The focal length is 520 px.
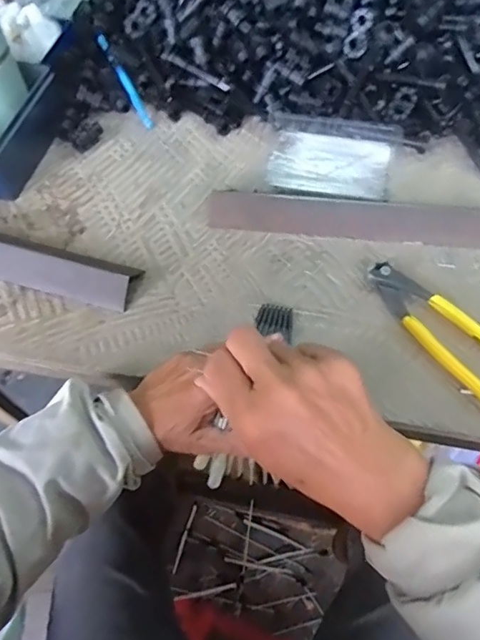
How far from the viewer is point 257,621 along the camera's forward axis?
1.061 m

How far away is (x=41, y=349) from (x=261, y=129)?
13.71 inches

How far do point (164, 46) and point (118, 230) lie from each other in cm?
25.0

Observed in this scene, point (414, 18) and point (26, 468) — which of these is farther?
point (414, 18)

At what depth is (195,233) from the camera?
54.3 centimetres

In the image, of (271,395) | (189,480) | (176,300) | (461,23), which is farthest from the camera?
(189,480)

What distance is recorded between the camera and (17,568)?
0.346 meters

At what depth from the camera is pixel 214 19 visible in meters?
0.626

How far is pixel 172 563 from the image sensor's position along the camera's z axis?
111.0 centimetres

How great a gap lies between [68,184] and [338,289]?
31.8 cm

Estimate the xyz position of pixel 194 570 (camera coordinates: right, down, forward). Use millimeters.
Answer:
(-98, 544, 1105)

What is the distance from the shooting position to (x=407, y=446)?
275 millimetres

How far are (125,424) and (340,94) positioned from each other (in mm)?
443

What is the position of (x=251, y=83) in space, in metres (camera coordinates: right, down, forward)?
(0.014, -0.272, 0.612)

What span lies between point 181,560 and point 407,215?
0.911 meters

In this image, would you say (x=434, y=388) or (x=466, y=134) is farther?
(x=466, y=134)

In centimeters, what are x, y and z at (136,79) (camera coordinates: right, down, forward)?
(-12.6, -29.2, 65.2)

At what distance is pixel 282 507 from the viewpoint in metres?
1.044

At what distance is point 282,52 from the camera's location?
1.975ft

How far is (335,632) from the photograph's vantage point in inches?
21.28

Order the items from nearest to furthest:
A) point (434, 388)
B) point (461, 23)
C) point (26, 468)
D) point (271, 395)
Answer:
point (271, 395) < point (26, 468) < point (434, 388) < point (461, 23)

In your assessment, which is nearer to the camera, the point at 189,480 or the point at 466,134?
the point at 466,134

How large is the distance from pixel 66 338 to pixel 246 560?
0.802 meters
